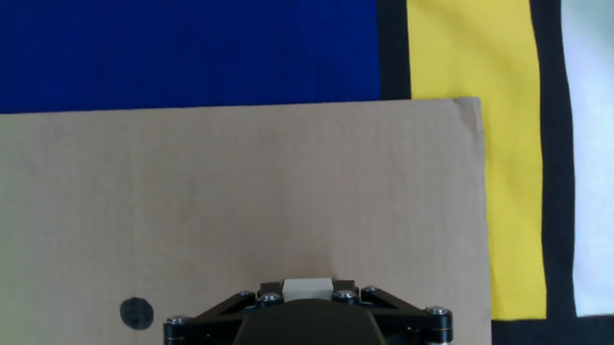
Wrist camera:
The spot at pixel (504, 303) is 0.000 meters above the work surface.
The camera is 0.291 meters above the work surface.
